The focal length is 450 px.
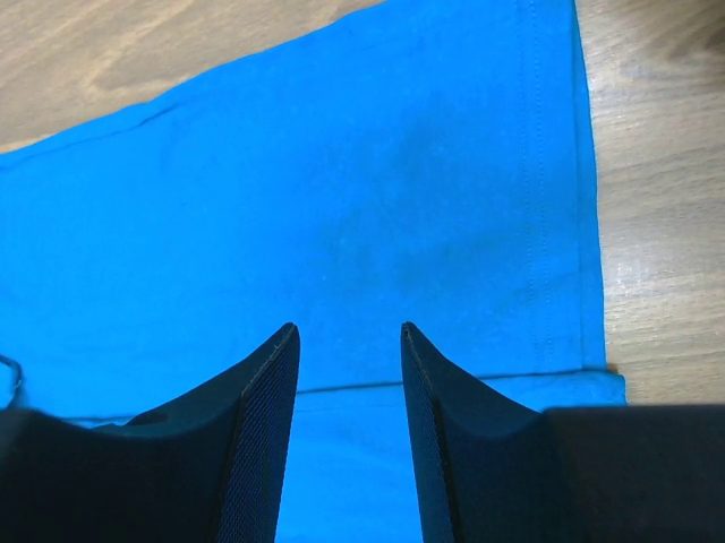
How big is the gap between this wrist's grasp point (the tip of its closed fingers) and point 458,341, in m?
0.090

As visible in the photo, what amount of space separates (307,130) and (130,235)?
0.123 meters

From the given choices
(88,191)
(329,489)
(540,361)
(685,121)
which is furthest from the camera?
(329,489)

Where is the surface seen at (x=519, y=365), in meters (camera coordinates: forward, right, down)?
(0.217, 0.075, 0.045)

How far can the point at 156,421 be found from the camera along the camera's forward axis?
0.234 ft

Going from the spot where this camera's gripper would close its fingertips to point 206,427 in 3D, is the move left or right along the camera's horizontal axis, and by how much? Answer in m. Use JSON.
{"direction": "left", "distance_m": 0.018}

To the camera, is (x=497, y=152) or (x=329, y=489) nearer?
(x=497, y=152)

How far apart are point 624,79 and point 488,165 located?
0.195 ft

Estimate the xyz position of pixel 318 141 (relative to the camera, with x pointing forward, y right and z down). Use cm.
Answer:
(20.8, -2.2, -6.2)

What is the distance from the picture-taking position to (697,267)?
184 mm

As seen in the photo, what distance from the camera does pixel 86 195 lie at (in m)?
0.250

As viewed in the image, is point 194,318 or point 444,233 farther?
point 194,318

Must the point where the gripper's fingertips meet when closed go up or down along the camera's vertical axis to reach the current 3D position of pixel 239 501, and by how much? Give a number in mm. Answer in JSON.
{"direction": "down", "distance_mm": 21}

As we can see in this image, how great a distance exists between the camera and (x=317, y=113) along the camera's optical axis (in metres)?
0.205

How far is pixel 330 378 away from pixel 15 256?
0.698 feet

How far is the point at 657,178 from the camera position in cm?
17.8

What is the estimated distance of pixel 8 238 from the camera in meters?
0.272

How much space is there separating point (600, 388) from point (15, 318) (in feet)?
1.159

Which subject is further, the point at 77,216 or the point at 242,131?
the point at 77,216

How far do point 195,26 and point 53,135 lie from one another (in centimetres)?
10.7

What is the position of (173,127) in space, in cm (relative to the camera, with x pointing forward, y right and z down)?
(22.4, -9.7, -7.5)

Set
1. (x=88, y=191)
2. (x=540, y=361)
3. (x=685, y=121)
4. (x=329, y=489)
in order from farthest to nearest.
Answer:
(x=329, y=489) → (x=88, y=191) → (x=540, y=361) → (x=685, y=121)

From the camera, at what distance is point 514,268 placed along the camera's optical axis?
0.669 ft

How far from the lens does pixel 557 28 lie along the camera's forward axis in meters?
0.171

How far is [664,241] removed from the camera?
185 millimetres

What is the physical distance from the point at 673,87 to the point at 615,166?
0.111ft

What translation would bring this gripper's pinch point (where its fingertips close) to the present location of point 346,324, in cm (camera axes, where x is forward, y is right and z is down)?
(8.4, -0.4, 0.7)
